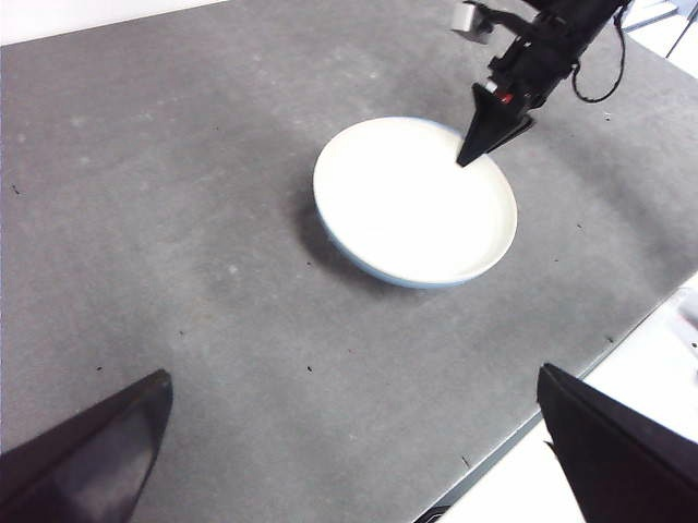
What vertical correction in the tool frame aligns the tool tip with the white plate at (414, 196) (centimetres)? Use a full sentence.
In the gripper's own frame, the vertical correction needed to align with the white plate at (414, 196) is 5 cm down.
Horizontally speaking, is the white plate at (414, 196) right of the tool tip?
yes
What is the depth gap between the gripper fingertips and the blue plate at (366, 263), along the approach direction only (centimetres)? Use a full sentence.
The axial distance from the jaws to the blue plate at (366, 263) is 34 cm.
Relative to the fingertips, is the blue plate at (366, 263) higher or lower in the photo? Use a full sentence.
The blue plate at (366, 263) is higher in the photo.
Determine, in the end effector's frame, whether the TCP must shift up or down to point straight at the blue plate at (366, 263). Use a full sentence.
For pointing at the blue plate at (366, 263), the required vertical shift in the gripper's frame is down.
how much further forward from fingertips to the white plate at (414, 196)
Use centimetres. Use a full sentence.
The fingertips would draw even with the white plate at (414, 196) after a forward move of 43 cm.
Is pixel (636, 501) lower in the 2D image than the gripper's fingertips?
Yes.
